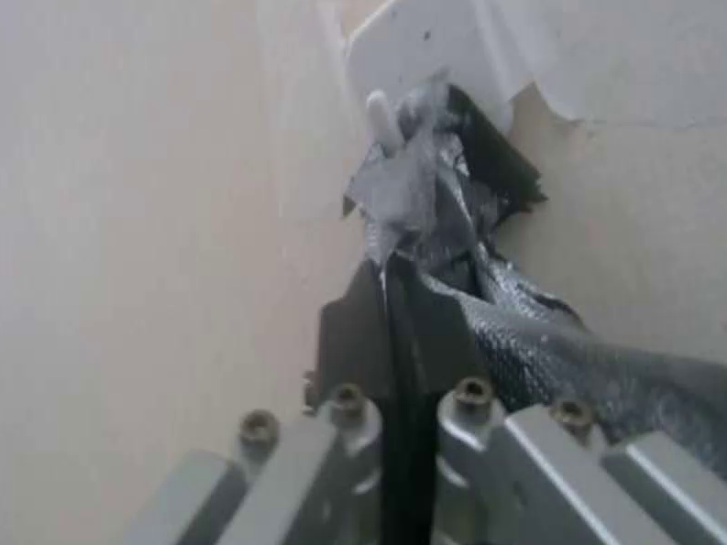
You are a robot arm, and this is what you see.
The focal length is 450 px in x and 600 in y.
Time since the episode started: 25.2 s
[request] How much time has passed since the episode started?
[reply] 25.2 s
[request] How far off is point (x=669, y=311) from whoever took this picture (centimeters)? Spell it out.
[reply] Thirteen centimetres
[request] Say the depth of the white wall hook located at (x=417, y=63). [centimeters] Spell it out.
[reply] Fifteen centimetres
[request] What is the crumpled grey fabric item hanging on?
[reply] The grey fabric item is hanging on a white hook.
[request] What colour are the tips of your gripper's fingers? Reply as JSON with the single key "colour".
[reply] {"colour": "black"}
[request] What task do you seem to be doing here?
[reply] Hanging up or taking down a bag
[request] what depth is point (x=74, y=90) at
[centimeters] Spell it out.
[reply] Thirty centimetres
